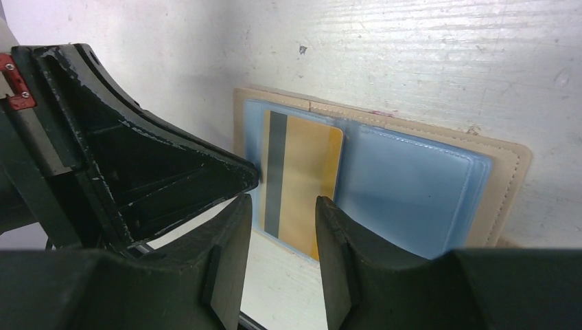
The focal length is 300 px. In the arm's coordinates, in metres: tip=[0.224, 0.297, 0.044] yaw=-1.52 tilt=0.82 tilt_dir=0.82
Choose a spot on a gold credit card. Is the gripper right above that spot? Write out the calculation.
Gold credit card: at (302, 142)
Spot straight below the gripper: (318, 180)
Offset right in the image ≈ -0.013 m
Offset up in the image ≈ 0.021 m
Image right, in the arm's axes = (cos(yaw), sin(yaw)) = (cos(-1.52), sin(-1.52)) = (0.051, -0.999)
Image up, in the arm's axes = (-sin(yaw), cos(yaw)) = (0.999, 0.051)
Move = offset right × image right + offset up × image up = -0.013 × (0.051, -0.999) + 0.021 × (0.999, 0.051) = (0.020, 0.014) m
New position = tip + move = (0.224, 0.297) + (0.020, 0.014) = (0.244, 0.311) m
Length of the move = √(0.020² + 0.014²) = 0.024 m
Lined up (within 0.02 m)? 0.024 ≥ 0.02, so no
